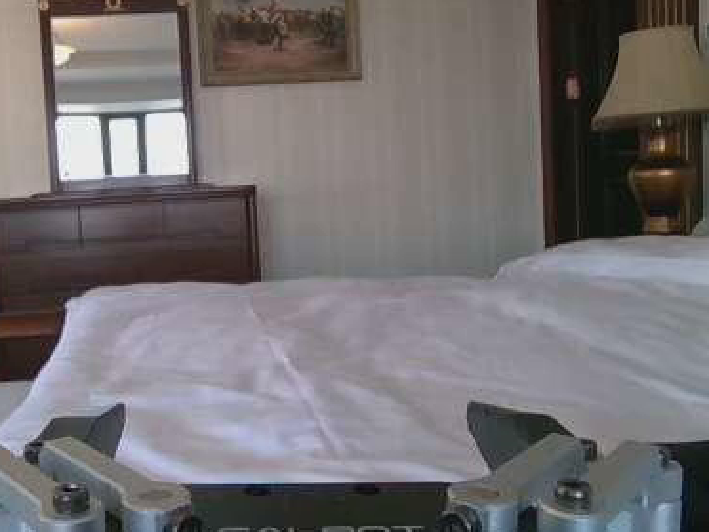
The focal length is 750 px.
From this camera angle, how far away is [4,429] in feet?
2.212

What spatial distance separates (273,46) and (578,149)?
63.25 inches

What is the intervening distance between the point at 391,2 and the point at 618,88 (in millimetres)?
1484

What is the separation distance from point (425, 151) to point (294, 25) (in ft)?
3.016

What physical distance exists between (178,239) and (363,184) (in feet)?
3.578

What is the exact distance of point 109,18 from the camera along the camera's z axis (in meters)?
3.430

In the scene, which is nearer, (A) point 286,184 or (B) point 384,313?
(B) point 384,313

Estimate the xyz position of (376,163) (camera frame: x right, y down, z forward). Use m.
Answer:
(0.105, -0.525, 3.852)

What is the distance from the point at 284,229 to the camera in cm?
375.9

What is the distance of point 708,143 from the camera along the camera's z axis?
2879 mm

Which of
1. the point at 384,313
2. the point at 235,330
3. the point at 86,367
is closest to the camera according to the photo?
the point at 86,367

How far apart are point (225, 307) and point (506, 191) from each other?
299.0cm

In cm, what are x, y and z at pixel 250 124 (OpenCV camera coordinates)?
(-51.5, -70.1, 368.1)

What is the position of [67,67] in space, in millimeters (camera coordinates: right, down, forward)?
(-1357, -944, 3403)

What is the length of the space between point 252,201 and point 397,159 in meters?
0.954

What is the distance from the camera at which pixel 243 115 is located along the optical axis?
12.029 ft

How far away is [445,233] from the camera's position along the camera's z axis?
3965mm

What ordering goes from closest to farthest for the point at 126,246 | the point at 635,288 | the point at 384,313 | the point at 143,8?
the point at 384,313
the point at 635,288
the point at 126,246
the point at 143,8

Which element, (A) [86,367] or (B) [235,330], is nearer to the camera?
(A) [86,367]

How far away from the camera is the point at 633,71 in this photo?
268.2cm

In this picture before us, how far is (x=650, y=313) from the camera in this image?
108.5cm

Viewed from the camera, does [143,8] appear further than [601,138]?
No

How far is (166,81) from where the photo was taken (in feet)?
11.581
